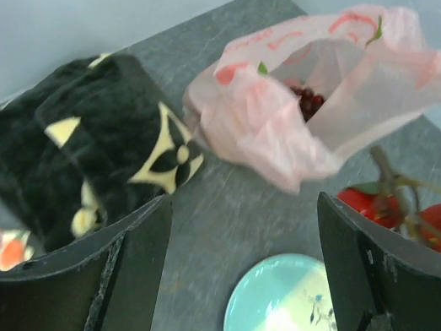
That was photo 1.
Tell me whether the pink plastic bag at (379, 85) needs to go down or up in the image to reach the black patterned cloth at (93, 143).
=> down
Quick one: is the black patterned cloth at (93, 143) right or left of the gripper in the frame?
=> left
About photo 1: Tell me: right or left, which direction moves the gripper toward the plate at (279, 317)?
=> right
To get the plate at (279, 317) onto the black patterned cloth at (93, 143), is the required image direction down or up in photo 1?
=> up
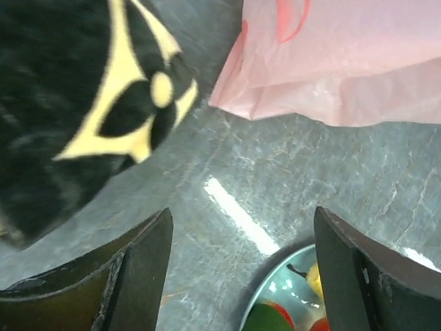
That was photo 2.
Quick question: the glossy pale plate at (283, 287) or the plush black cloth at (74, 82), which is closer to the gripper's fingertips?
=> plush black cloth
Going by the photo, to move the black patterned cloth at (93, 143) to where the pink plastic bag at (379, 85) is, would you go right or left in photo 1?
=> right
